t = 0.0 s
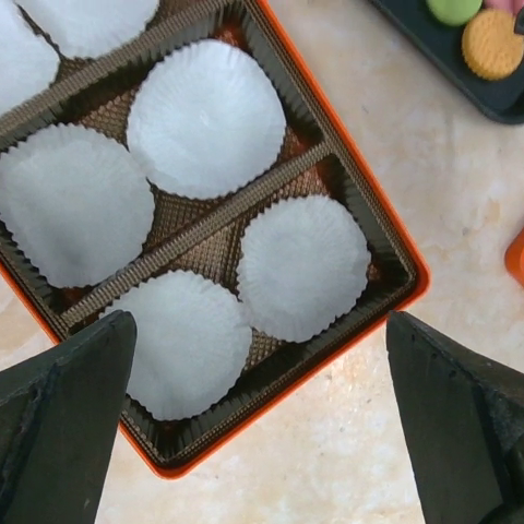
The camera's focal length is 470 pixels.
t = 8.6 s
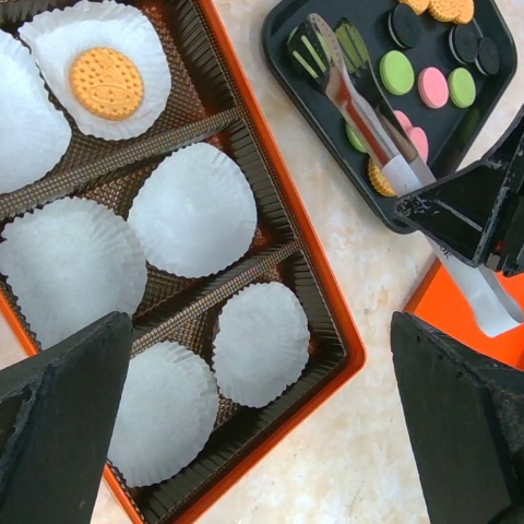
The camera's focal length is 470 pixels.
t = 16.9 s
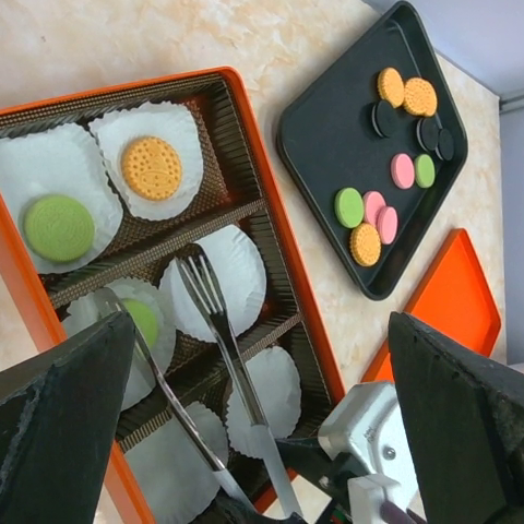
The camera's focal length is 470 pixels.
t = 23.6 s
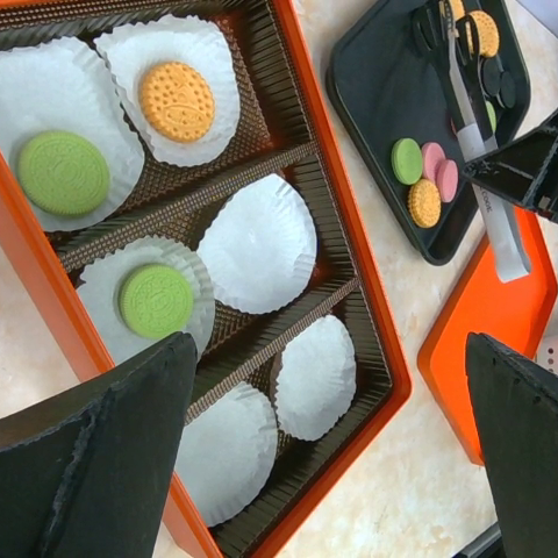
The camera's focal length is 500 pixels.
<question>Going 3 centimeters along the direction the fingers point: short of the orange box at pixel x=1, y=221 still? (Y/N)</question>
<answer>Y</answer>
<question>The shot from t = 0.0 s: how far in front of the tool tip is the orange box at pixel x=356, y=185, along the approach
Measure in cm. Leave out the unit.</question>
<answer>14.0</answer>
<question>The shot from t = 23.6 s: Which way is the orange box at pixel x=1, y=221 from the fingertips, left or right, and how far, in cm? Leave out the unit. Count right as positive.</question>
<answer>-14.9</answer>
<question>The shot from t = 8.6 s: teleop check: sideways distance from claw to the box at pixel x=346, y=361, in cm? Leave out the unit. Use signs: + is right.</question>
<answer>6.9</answer>
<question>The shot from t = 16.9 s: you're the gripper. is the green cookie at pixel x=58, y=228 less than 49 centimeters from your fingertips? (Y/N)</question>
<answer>Y</answer>
